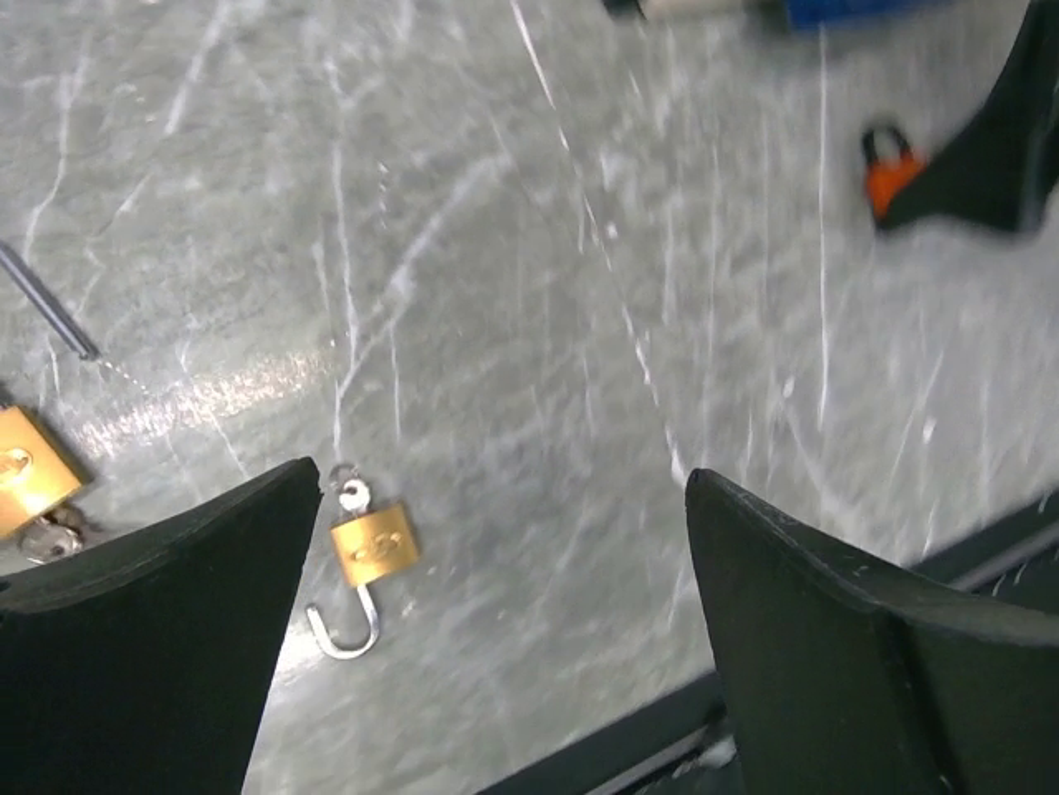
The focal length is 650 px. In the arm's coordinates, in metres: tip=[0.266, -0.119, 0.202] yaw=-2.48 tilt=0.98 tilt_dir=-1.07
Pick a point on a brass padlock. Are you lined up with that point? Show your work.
Brass padlock: at (38, 481)
Where the gripper would land, going straight down: (431, 463)
Error right in the image ≈ -0.171 m
Error up in the image ≈ -0.009 m
Image right, in the arm's axes = (cos(yaw), sin(yaw)) = (cos(-2.48), sin(-2.48)) = (-0.789, -0.614)
Image up, in the arm's axes = (-sin(yaw), cos(yaw)) = (0.614, -0.789)
Move = error right · image right + error up · image up = -0.171 · (-0.789, -0.614) + (-0.009) · (0.614, -0.789) = (0.129, 0.112) m
Goal = tip + move = (0.266, -0.119) + (0.129, 0.112) = (0.395, -0.007) m
Length of the move = √(0.129² + 0.112²) = 0.171 m
Lined up (within 0.02 m)? 0.171 ≥ 0.02, so no
